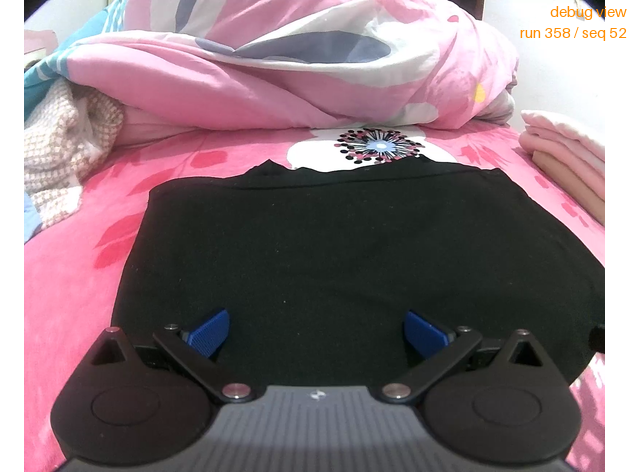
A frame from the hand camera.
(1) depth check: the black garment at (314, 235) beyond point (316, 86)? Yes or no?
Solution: No
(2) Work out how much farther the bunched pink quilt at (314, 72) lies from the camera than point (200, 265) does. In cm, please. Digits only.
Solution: 11.8
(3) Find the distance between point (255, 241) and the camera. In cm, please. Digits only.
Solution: 19.3
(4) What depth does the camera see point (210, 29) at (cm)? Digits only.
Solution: 25.0
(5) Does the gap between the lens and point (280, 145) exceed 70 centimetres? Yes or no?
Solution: No
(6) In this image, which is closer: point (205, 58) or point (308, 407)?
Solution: point (308, 407)
